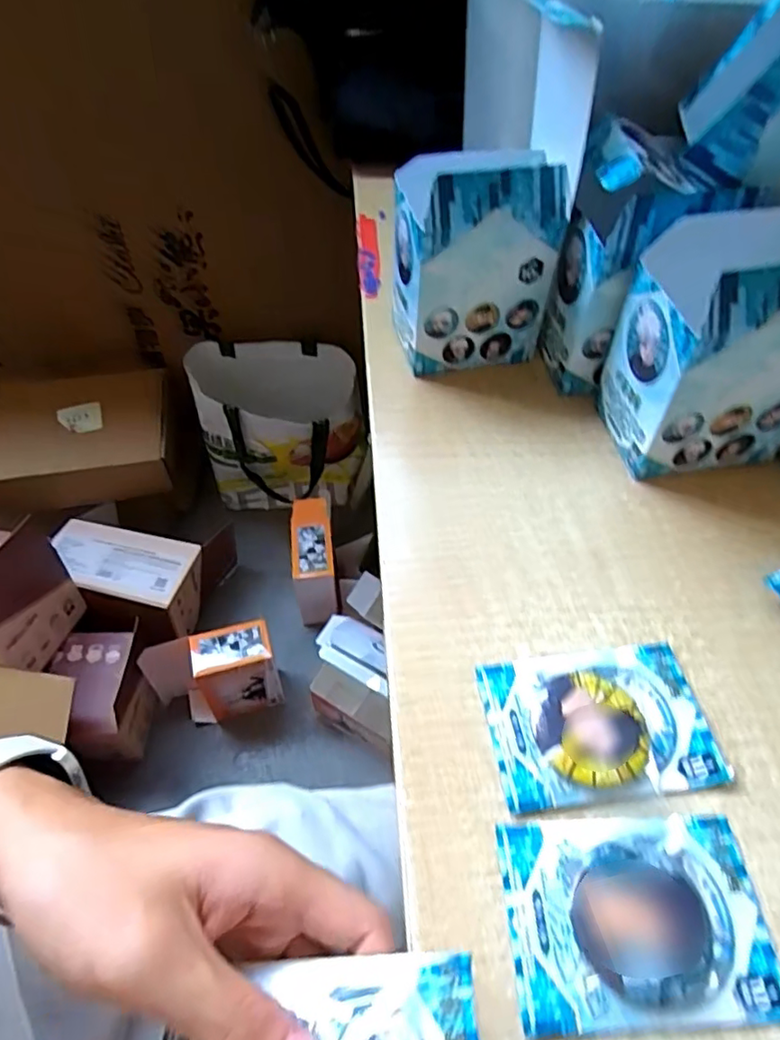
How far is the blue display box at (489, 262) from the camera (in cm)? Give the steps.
Edges: (475, 151), (475, 368)
Real size ≈ 15.1 cm
Size in pixels = 368 - 151 = 217 px
Focal length ≈ 590 px
Depth = focal length · real size / size in pixels = 590 · 15.1 / 217 = 41.1 cm
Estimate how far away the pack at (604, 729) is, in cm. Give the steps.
Edges: (491, 743), (705, 714)
Real size ≈ 10.4 cm
Size in pixels = √((705 - 491)² + (743 - 714)²) = 216 px
Depth = focal length · real size / size in pixels = 590 · 10.4 / 216 = 28.4 cm
